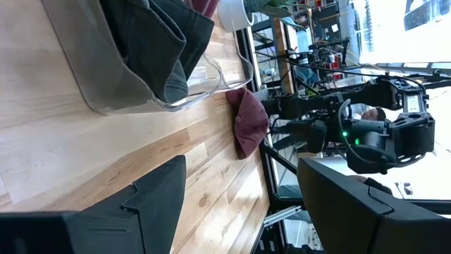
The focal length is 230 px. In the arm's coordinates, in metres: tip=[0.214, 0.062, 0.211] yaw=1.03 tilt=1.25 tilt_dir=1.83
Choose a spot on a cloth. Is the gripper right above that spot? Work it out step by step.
Cloth: pixel (160, 31)
Where the gripper would land: (12, 193)
Error right in the picture ≈ 0.009 m
Error up in the picture ≈ 0.131 m
Picture right, in the arm's axes = (cos(yaw), sin(yaw)) = (cos(1.03), sin(1.03)) = (0.515, 0.857)
Picture up, in the arm's axes = (-sin(yaw), cos(yaw)) = (-0.857, 0.515)
Move = error right × picture right + error up × picture up = 0.009 × (0.515, 0.857) + 0.131 × (-0.857, 0.515) = (-0.108, 0.075) m
Goal = tip + move = (0.214, 0.062) + (-0.108, 0.075) = (0.106, 0.137) m
Distance to move = √((-0.108)² + 0.075²) = 0.131 m
Lined up (within 0.02 m)? 0.131 ≥ 0.02, so no
